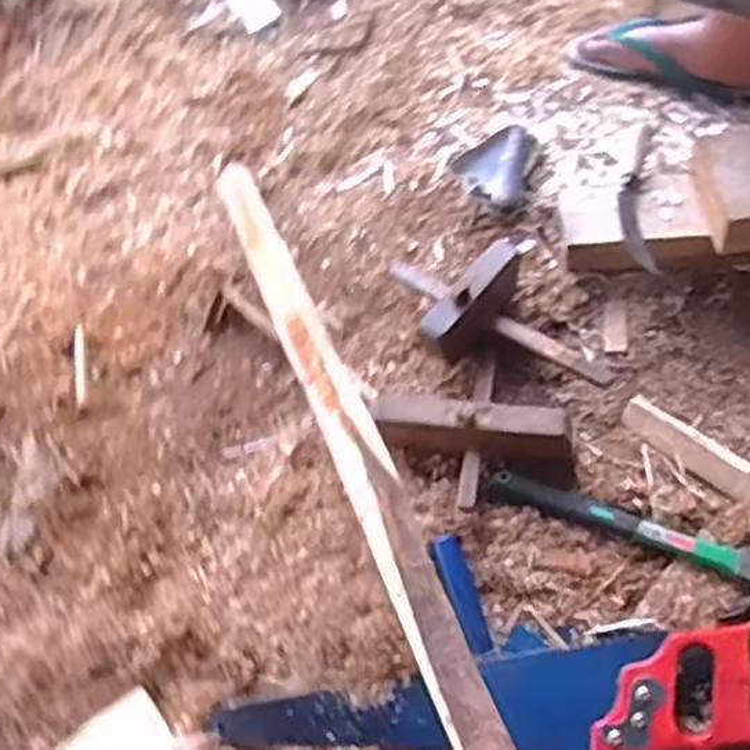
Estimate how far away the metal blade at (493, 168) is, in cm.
101.4
